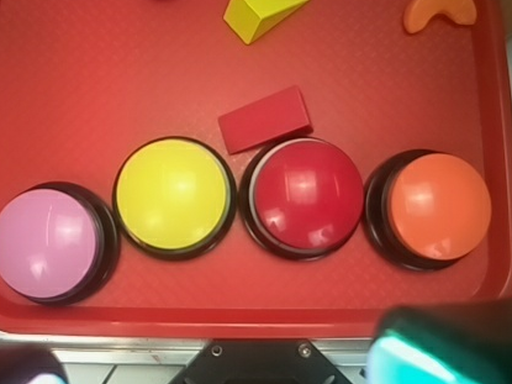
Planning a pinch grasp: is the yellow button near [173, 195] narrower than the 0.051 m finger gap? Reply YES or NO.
NO
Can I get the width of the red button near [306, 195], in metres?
about 0.079 m
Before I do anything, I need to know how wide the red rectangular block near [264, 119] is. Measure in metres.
about 0.033 m
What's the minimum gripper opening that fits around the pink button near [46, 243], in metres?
about 0.071 m
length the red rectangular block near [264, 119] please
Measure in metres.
about 0.062 m
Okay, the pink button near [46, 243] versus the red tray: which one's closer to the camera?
the pink button
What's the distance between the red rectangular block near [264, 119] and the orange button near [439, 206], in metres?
about 0.134 m
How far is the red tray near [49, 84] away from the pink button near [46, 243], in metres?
about 0.131 m
